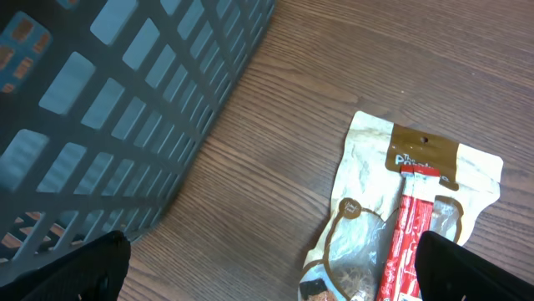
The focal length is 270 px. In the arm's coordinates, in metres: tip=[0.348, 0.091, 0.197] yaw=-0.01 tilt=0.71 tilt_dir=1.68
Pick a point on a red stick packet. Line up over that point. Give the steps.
Red stick packet: pixel (399, 285)
Spot straight below the gripper: (284, 230)
Gap right in the image ≈ 0.100 m
Gap up in the image ≈ -0.043 m
Image right, in the arm's axes = (cos(yaw), sin(yaw)) = (cos(-0.01), sin(-0.01)) = (1.000, -0.010)
Image up, in the arm's axes = (-sin(yaw), cos(yaw)) = (0.010, 1.000)
Move = gap right * image right + gap up * image up = 0.100 * (1.000, -0.010) + (-0.043) * (0.010, 1.000) = (0.100, -0.044) m
New position = tip + move = (0.348, 0.091) + (0.100, -0.044) = (0.448, 0.047) m
Distance to move = sqrt(0.100^2 + (-0.044)^2) = 0.109 m
Lined up before the move (within 0.02 m)? 0.109 >= 0.02, so no
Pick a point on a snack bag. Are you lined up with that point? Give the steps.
Snack bag: pixel (386, 146)
Spot straight below the gripper: (284, 230)
Gap right in the image ≈ 0.110 m
Gap up in the image ≈ 0.089 m
Image right, in the arm's axes = (cos(yaw), sin(yaw)) = (cos(-0.01), sin(-0.01)) = (1.000, -0.010)
Image up, in the arm's axes = (-sin(yaw), cos(yaw)) = (0.010, 1.000)
Move = gap right * image right + gap up * image up = 0.110 * (1.000, -0.010) + 0.089 * (0.010, 1.000) = (0.111, 0.088) m
New position = tip + move = (0.348, 0.091) + (0.111, 0.088) = (0.459, 0.179) m
Distance to move = sqrt(0.111^2 + 0.088^2) = 0.142 m
Lined up (within 0.02 m)? 0.142 >= 0.02, so no
